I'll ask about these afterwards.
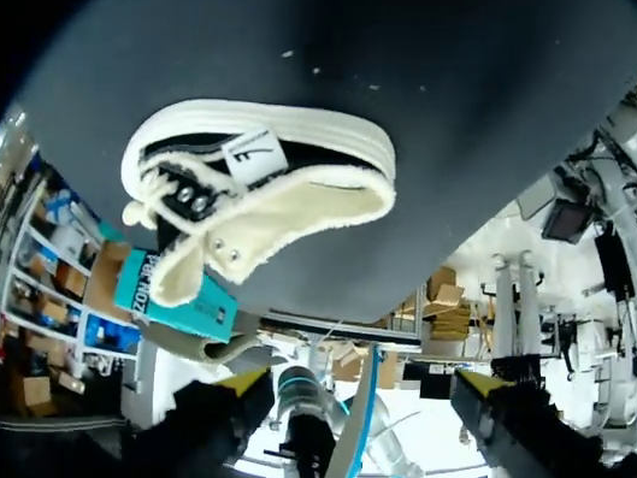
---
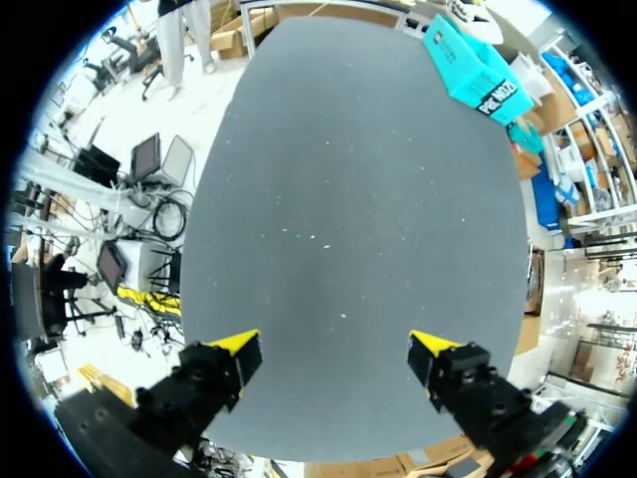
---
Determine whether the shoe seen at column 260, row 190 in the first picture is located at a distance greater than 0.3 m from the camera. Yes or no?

No.

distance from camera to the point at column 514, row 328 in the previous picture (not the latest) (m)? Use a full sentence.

The distance from the camera to the point at column 514, row 328 in the previous picture (not the latest) is 1.232 m.

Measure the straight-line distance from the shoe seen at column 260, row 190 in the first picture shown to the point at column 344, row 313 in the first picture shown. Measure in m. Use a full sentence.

Taking depth into account, the shoe seen at column 260, row 190 in the first picture shown and the point at column 344, row 313 in the first picture shown are 0.619 m apart.

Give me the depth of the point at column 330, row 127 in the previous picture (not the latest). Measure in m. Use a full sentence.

Seen from the camera, the point at column 330, row 127 in the previous picture (not the latest) lies at a depth of 0.159 m.

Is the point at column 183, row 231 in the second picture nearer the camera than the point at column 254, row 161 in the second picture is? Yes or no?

No.

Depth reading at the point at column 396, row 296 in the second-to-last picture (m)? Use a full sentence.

Measured from the camera, the point at column 396, row 296 in the second-to-last picture is 0.485 m away.

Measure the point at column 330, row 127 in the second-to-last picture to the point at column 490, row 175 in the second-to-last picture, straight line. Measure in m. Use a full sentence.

The point at column 330, row 127 in the second-to-last picture and the point at column 490, row 175 in the second-to-last picture are 0.136 m apart.

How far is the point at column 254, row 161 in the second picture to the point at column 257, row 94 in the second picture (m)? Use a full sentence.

The Euclidean distance from the point at column 254, row 161 in the second picture to the point at column 257, row 94 in the second picture measures 0.162 m.

